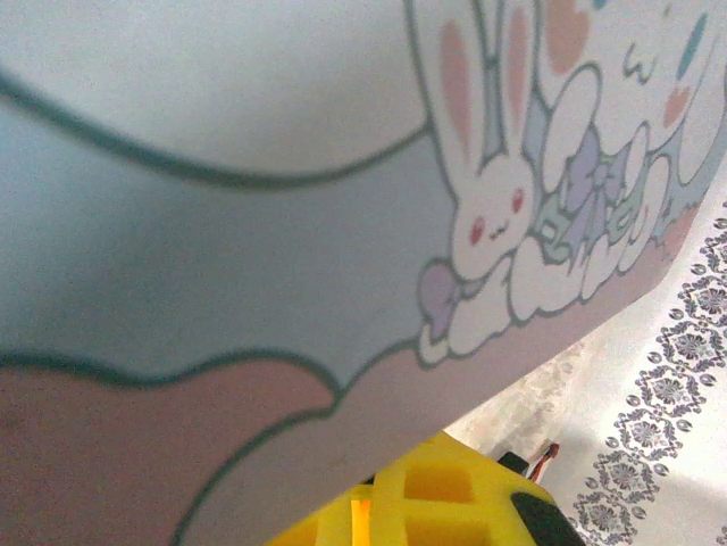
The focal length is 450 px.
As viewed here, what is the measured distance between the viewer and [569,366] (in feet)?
1.396

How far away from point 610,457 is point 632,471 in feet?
0.084

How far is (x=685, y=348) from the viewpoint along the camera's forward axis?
0.524 m

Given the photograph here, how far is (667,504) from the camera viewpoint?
50.8 cm

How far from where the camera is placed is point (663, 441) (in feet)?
1.708

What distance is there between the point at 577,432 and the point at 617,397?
6.8 centimetres

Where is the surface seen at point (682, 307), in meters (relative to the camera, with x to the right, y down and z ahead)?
(0.391, 0.042, 0.533)

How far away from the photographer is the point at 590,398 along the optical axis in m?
0.573

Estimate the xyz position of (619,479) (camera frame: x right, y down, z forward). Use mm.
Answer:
(319, 252, 539)

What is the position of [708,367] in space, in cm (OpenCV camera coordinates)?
(40.3, 10.9, 50.9)

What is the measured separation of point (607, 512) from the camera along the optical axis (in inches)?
21.26

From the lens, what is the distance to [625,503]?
0.531 meters

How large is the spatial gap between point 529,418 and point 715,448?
27.5 cm

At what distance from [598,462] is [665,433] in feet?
0.278

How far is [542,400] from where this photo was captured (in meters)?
0.402

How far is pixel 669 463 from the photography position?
1.684ft
